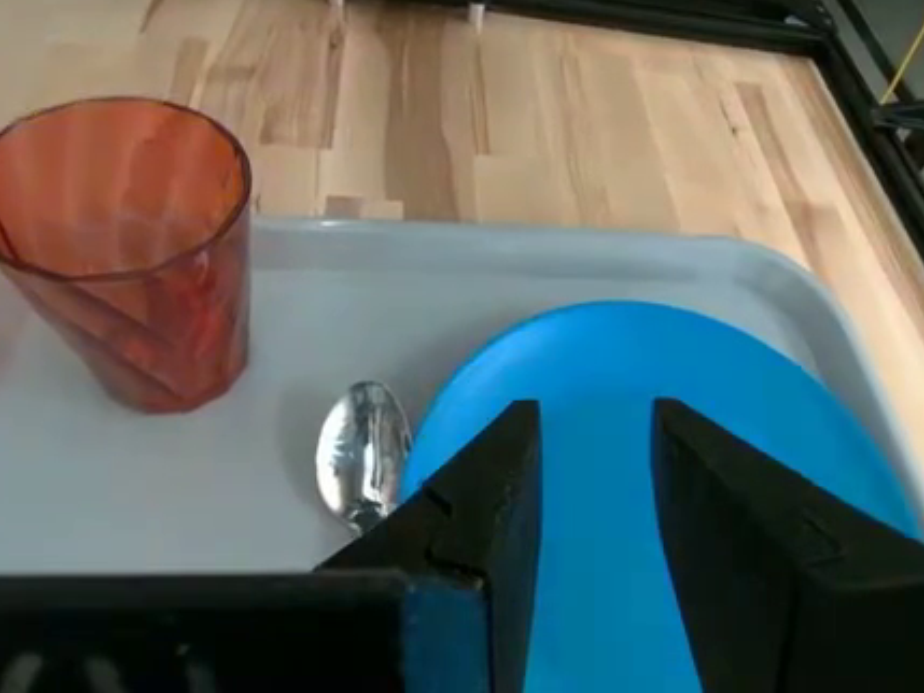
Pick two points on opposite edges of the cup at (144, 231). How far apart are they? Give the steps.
Actual span ≈ 8.7 cm
Edge pixels: (48, 318), (240, 145)
Span in pixels = √((240 − 48)² + (318 − 145)²) = 258 px
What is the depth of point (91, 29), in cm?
44.6
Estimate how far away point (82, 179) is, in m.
0.264
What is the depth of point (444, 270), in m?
0.385
